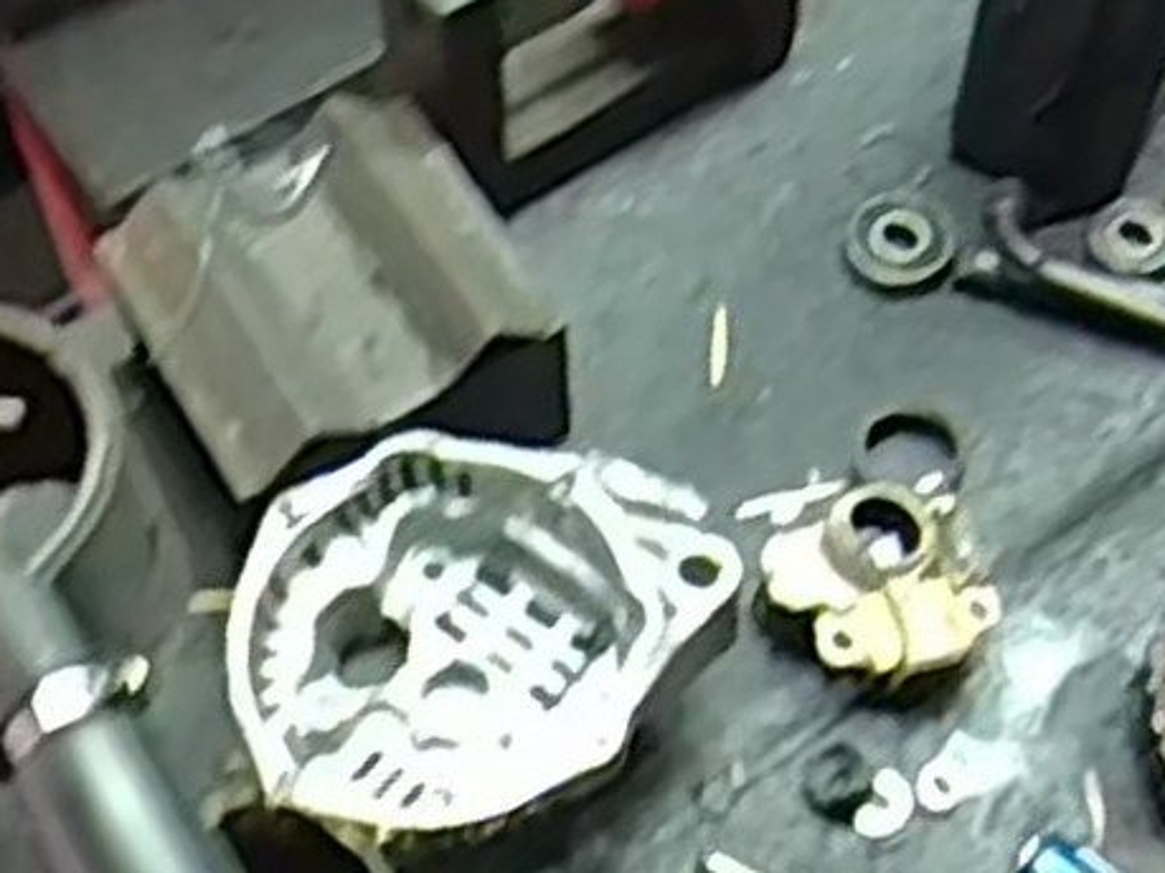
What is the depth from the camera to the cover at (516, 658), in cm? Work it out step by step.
Edges: (233, 591), (739, 591)
Real size across the view: about 16.0 cm
Size in pixels = 739 - 233 = 506 px
Focal length: about 1910 px
Depth = focal length * real size / size in pixels = 1910 * 16.0 / 506 = 60.4 cm
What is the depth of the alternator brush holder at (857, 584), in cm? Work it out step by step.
Edges: (759, 592), (999, 592)
Real size across the view: about 8.0 cm
Size in pixels = 999 - 759 = 240 px
Depth = focal length * real size / size in pixels = 1910 * 8.0 / 240 = 63.7 cm
